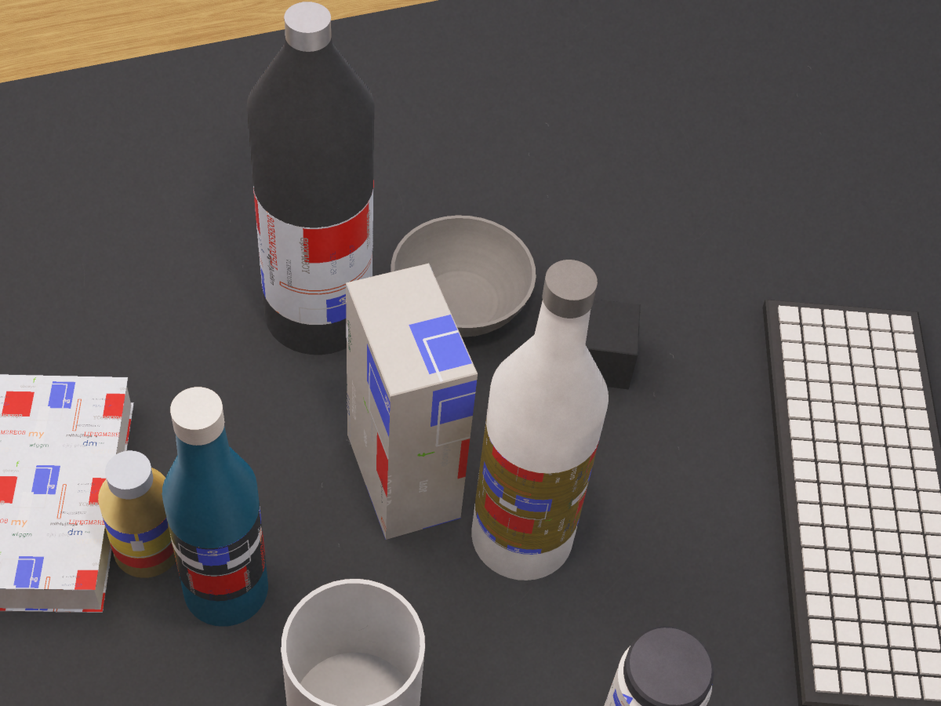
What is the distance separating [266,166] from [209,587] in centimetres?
29.0

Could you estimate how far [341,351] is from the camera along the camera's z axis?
3.753 feet

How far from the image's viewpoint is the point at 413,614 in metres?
0.892

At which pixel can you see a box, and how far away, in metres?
(408, 398), 0.903 metres

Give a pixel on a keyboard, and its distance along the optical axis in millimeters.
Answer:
[858,502], 1071 millimeters

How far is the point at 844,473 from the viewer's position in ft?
3.560

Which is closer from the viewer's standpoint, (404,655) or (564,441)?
(564,441)

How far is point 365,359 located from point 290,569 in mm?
184

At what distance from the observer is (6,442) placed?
3.387ft

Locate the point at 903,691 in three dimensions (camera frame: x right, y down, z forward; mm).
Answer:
(301, 235, 982)

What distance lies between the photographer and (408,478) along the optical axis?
985 mm

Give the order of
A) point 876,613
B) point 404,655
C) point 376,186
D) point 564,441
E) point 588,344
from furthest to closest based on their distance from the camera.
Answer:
point 376,186
point 588,344
point 876,613
point 404,655
point 564,441

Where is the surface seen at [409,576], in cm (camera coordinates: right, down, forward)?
(-4.4, 16.2, 102.9)

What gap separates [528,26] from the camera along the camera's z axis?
1390mm

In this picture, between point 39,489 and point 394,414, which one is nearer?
point 394,414

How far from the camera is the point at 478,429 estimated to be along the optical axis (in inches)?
43.61

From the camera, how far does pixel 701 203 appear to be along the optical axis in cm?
126.5

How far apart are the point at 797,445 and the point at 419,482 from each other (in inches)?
12.13

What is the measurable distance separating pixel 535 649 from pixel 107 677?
29.7 centimetres
